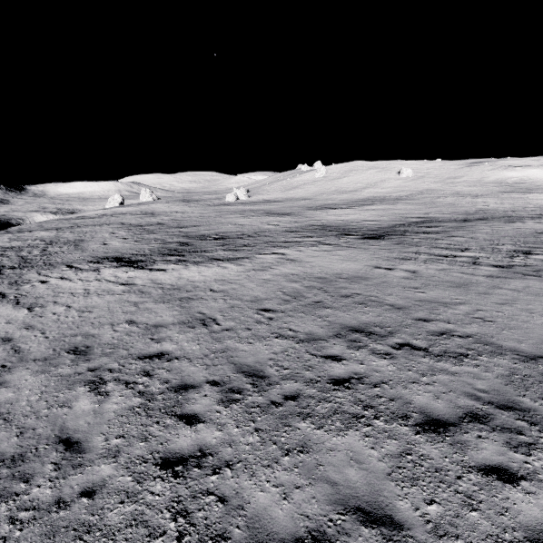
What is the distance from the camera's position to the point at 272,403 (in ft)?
22.0

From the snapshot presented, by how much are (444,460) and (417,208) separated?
43.2 meters

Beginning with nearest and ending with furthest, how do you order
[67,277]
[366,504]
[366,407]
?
[366,504], [366,407], [67,277]

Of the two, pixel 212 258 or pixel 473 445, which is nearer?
pixel 473 445

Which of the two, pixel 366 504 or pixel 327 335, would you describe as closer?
pixel 366 504

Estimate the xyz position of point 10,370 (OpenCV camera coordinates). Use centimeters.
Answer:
(-770, 290, 859)

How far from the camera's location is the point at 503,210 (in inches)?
1459

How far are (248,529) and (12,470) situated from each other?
4625 mm

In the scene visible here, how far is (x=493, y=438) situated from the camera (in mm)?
5530

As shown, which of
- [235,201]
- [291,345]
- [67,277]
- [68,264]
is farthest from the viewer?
[235,201]

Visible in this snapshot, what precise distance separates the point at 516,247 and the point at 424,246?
5496 millimetres

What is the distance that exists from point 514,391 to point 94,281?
18.8 metres

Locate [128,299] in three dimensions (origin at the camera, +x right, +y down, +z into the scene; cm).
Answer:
(-677, 130, 1377)

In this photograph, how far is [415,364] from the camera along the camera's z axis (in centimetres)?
783

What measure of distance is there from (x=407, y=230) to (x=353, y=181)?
53136mm

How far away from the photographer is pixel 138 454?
561 cm

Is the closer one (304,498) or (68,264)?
(304,498)

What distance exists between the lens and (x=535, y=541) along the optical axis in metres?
3.95

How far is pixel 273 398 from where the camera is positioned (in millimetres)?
6887

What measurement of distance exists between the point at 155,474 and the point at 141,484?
255mm

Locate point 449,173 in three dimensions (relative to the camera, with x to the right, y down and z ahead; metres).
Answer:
(42.61, -23.47, 69.68)

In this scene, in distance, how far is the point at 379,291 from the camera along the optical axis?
1308 cm

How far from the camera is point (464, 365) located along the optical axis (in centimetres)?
768
